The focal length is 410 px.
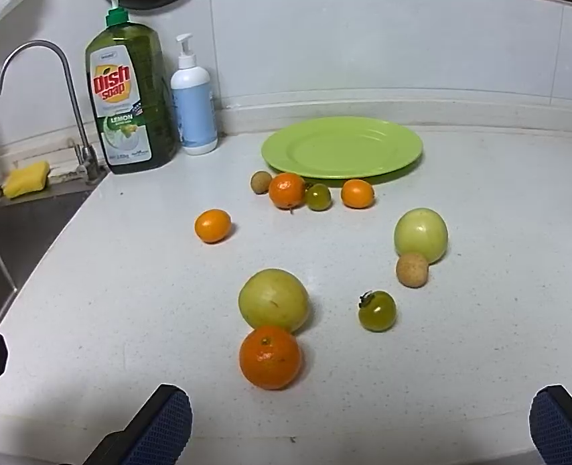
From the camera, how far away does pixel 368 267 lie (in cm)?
36.9

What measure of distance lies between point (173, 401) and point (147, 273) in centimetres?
31.9

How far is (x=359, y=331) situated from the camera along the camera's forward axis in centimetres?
30.7

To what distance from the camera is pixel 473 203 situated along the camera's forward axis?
17.59 inches

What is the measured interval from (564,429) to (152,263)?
39.7cm

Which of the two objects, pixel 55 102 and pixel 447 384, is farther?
pixel 55 102

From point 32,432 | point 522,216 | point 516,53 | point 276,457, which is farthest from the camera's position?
point 516,53

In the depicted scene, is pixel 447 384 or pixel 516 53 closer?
pixel 447 384

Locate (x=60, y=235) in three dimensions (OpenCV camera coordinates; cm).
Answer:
(-30.2, -0.2, 49.2)

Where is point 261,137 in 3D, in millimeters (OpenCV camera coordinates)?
(-44, -158, 678)

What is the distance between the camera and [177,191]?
545 millimetres

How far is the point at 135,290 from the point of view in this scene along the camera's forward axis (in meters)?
0.379

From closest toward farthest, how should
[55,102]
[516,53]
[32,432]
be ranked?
[32,432] < [516,53] < [55,102]

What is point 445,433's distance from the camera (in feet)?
0.732

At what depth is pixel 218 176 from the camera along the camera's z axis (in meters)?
0.568

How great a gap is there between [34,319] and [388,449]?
0.353 metres

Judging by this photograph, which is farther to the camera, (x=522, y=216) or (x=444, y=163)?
(x=444, y=163)

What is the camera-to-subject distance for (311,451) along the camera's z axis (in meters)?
0.228

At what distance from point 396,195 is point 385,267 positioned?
0.136 metres

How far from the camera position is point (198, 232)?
42.0 cm

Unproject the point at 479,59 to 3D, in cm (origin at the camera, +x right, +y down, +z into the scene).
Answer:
(31.8, -30.7, 61.0)

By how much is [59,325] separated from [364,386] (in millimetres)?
288

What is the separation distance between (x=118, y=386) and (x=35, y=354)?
0.111m
